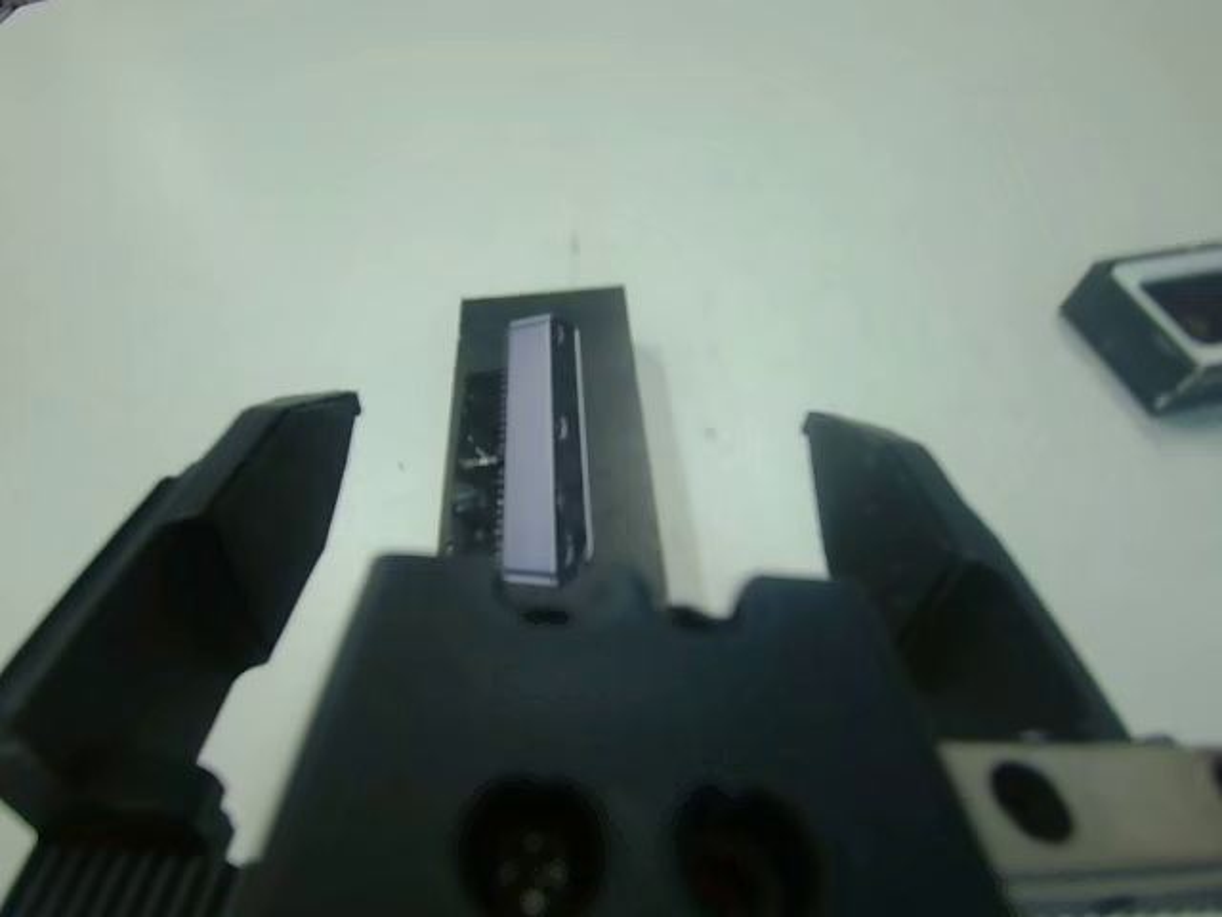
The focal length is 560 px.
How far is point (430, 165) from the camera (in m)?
0.27
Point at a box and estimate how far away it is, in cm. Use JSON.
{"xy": [1148, 310], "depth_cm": 16.0}
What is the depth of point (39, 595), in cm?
16.6
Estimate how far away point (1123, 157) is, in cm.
23.3
